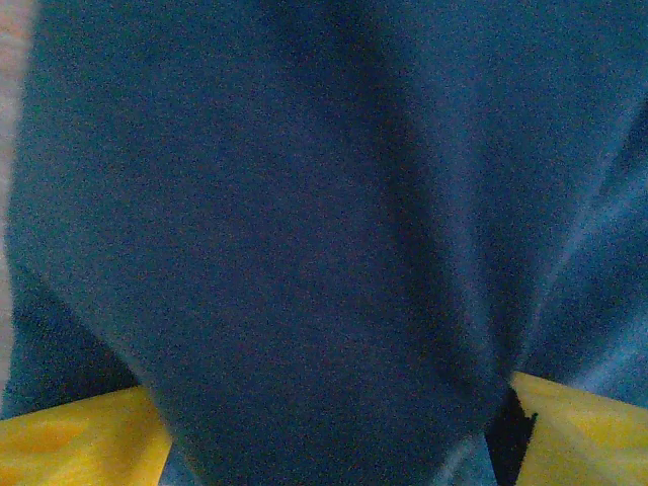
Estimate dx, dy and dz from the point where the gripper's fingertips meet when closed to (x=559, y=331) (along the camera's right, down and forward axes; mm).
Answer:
(62, -11, 11)

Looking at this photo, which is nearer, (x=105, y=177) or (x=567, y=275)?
(x=105, y=177)

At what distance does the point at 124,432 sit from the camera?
0.240 feet

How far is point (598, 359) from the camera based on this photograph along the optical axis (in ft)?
0.344

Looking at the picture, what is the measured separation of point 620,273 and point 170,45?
12.2 cm

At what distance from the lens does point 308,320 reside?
0.082 m

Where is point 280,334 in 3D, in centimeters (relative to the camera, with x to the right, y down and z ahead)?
(-0.8, 1.9, 8.2)

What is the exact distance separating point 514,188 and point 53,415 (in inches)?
4.14

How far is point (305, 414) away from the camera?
0.272ft

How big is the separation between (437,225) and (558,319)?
0.050 metres

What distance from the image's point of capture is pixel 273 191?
0.080 meters

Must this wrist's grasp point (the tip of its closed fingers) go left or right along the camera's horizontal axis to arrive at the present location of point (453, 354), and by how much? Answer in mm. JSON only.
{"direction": "right", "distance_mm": 28}

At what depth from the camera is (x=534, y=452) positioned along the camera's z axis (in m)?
0.070

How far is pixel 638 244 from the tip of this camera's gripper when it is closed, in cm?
9.2

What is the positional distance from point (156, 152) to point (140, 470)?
6.3 cm

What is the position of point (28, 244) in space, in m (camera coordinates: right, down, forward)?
(-0.058, 0.000, 0.079)

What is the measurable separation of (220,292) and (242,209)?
1.7cm

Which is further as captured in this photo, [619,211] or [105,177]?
[619,211]

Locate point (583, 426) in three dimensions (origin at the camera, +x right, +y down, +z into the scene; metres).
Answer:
(0.046, 0.032, 0.068)

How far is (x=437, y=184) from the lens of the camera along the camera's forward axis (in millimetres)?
81

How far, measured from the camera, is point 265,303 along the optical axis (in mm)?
81

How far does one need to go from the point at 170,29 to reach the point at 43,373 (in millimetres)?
76

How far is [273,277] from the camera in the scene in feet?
0.267

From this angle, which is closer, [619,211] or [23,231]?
[23,231]
